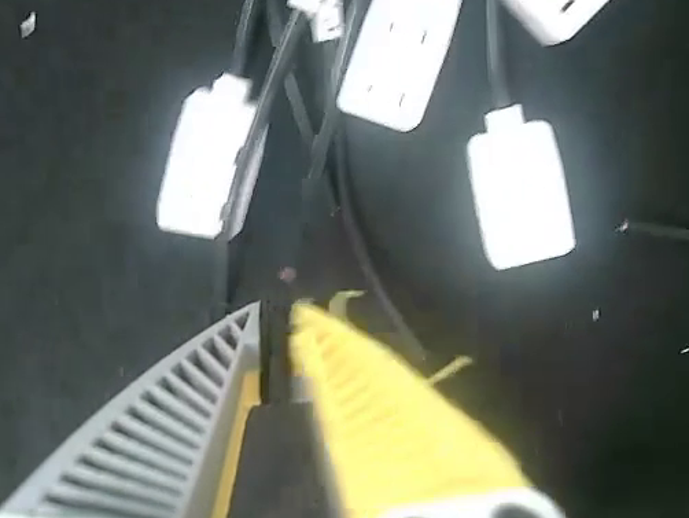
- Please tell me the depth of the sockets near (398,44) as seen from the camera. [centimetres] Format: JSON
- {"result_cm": 22.0}
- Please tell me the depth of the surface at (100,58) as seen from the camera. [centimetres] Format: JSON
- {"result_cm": 23.1}
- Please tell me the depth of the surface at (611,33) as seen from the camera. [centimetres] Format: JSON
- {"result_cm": 22.3}
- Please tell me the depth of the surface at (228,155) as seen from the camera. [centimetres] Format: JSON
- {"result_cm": 23.0}
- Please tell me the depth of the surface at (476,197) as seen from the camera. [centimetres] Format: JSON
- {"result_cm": 23.7}
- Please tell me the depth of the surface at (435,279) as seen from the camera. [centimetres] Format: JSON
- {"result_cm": 24.7}
